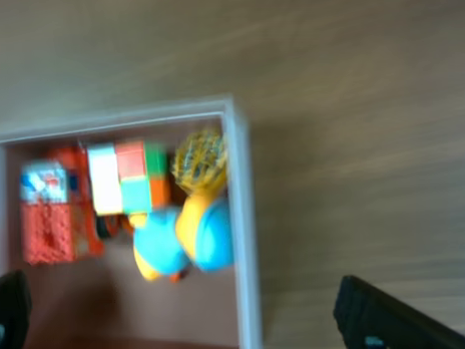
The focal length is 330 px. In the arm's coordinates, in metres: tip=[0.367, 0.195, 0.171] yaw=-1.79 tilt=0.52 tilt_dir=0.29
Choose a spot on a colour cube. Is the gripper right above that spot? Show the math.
Colour cube: at (127, 164)
Where the gripper would land: (234, 231)
Error right in the image ≈ -0.088 m
Error up in the image ≈ 0.041 m
Image right, in the arm's axes = (cos(yaw), sin(yaw)) = (cos(-1.79), sin(-1.79)) = (-0.217, -0.976)
Image up, in the arm's axes = (-sin(yaw), cos(yaw)) = (0.976, -0.217)
Move = error right × image right + error up × image up = -0.088 × (-0.217, -0.976) + 0.041 × (0.976, -0.217) = (0.059, 0.077) m
Goal = tip + move = (0.367, 0.195) + (0.059, 0.077) = (0.426, 0.272) m
Length of the move = √(0.059² + 0.077²) = 0.097 m
Lined up (within 0.02 m)? 0.097 ≥ 0.02, so no
